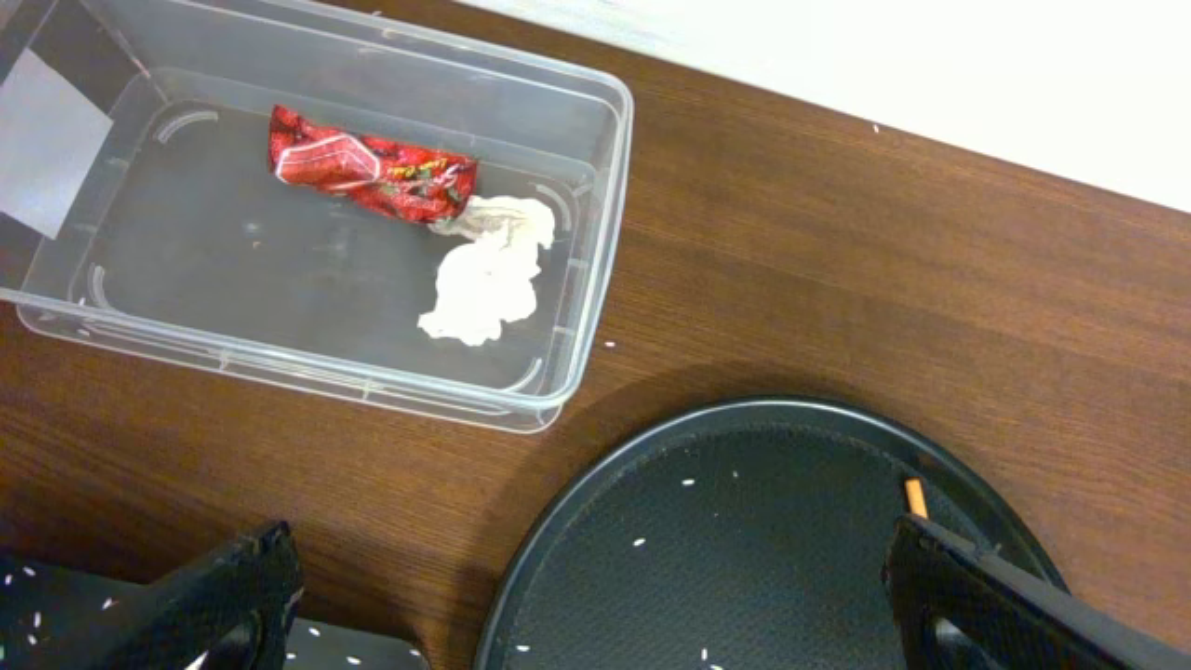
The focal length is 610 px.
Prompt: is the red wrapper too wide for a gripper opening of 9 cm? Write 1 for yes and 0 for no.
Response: 0

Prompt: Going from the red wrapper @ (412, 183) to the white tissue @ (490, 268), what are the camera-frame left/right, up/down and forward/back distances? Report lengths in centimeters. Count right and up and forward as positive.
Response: +5.3, -5.6, -1.8

